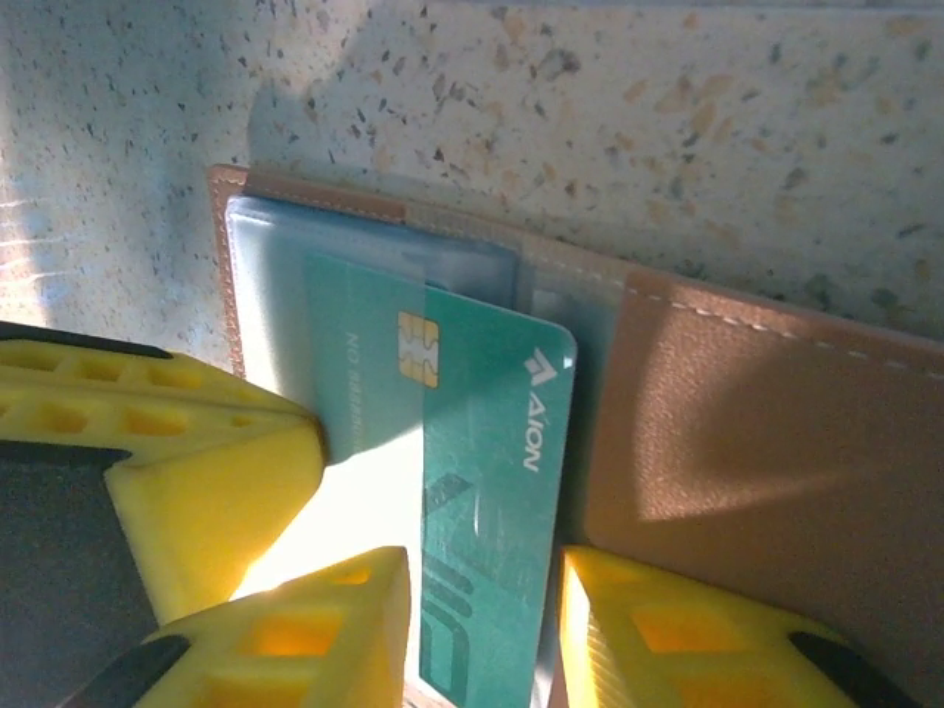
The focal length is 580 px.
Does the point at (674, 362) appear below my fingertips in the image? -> no
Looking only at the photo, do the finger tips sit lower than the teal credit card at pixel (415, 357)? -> yes
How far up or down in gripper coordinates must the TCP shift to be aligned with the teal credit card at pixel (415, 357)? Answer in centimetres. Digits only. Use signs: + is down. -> -3.2
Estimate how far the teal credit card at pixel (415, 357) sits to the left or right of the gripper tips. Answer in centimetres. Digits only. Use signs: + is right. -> -1.1
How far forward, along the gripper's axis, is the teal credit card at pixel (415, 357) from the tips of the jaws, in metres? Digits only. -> 0.013
